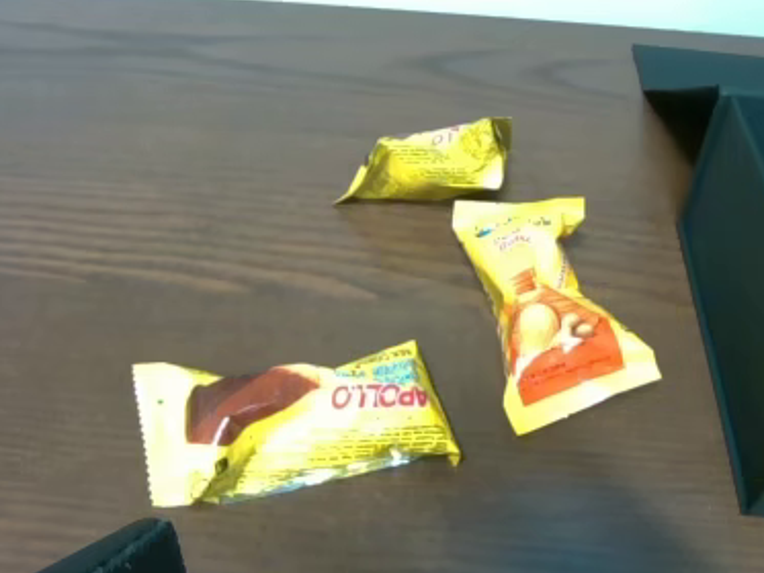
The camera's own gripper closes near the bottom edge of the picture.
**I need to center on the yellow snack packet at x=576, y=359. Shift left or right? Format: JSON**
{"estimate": "right"}

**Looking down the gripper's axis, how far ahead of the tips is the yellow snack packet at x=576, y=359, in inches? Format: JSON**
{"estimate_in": 6.7}

